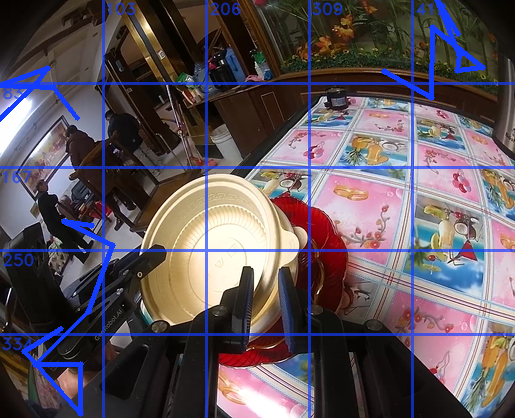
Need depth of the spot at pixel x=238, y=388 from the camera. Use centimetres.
The depth is 15.2 cm.

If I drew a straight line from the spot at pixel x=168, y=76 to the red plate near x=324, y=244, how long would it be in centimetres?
They're about 229.6 cm apart.

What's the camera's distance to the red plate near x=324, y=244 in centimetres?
19.7 cm, roughly.

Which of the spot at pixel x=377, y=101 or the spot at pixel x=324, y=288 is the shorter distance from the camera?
The nearer one is the spot at pixel x=324, y=288.

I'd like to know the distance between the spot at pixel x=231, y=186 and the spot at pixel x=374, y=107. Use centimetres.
My estimate is 50.5 cm.

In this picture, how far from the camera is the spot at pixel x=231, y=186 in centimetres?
Approximately 16.9 cm.

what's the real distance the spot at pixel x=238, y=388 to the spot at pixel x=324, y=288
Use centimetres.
They're about 14.1 cm apart.

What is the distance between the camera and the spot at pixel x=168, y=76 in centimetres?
Somewhere near 149.4 cm.

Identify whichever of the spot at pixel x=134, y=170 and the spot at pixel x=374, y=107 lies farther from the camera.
It would be the spot at pixel x=134, y=170.

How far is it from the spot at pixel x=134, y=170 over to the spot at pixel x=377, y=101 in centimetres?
They're about 330.8 cm apart.

